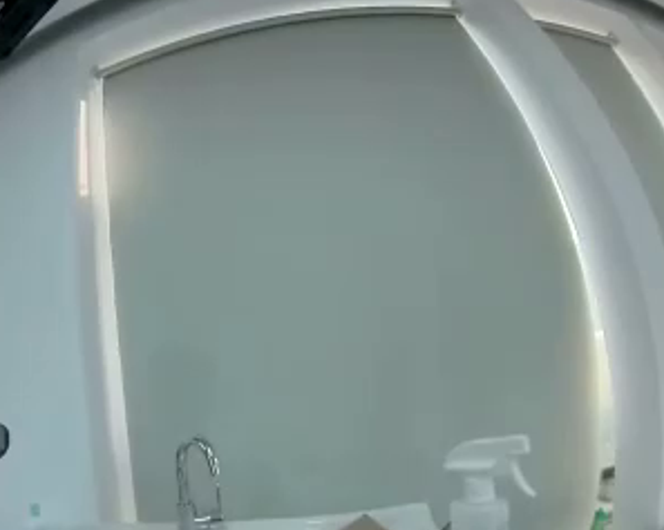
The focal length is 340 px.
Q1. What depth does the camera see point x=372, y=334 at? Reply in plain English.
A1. 97.9 centimeters or so.

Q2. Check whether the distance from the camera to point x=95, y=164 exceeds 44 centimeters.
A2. Yes

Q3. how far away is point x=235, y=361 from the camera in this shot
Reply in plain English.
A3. 88.5 centimeters from the camera.

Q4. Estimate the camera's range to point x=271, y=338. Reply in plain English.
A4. Somewhere near 92.6 centimeters.

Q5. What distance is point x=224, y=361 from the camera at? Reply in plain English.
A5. The camera is 88.0 centimeters from point x=224, y=361.

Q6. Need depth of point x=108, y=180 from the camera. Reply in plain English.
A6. 107.5 centimeters, roughly.

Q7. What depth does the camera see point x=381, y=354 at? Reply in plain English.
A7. I'd estimate 96.2 centimeters.

